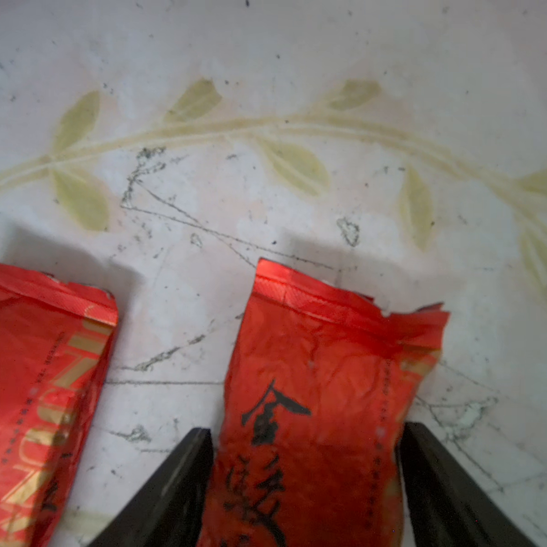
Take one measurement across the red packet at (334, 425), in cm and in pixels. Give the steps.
Actual span ≈ 4.5 cm
Edge pixels: (224, 402), (399, 439)
Span in the image = √((399 - 224)² + (439 - 402)²) = 179 px
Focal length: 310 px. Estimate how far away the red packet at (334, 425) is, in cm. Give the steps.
Depth = focal length × actual span / span in the image = 310 × 4.5 / 179 = 7.8 cm
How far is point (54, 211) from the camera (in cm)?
11.2
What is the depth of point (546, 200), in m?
0.099
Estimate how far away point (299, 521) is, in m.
0.071
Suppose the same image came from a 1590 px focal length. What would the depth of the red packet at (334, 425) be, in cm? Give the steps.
Depth = focal length × actual span / span in the image = 1590 × 4.5 / 179 = 40.0 cm
